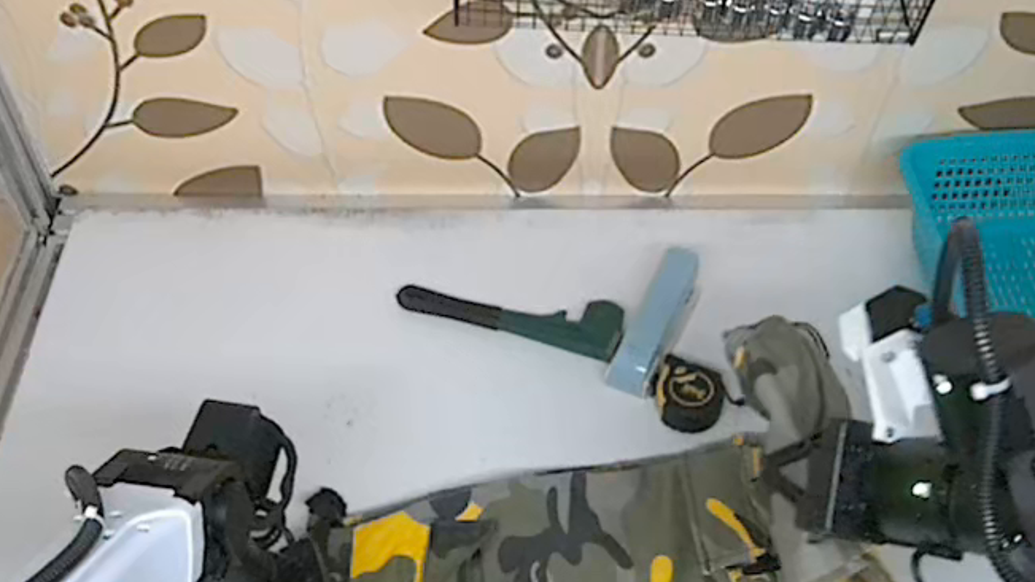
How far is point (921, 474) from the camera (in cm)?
62.1
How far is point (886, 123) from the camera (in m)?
1.193
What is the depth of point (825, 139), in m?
1.204
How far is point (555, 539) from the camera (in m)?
0.941
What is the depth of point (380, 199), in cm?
126.1
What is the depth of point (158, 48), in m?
1.120
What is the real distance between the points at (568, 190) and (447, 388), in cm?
27.0
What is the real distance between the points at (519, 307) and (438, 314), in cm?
7.9
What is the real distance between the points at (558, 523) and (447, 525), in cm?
9.0
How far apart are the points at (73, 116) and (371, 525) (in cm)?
55.4
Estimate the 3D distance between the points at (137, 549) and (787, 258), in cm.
78.3
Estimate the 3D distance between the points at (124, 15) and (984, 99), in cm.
83.9
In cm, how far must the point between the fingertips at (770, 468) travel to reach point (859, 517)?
10.3
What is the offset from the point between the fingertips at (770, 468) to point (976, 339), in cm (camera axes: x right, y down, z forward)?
4.9, -8.5, -21.5
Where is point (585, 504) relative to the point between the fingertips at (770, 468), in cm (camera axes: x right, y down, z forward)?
-10.7, 5.7, 21.5
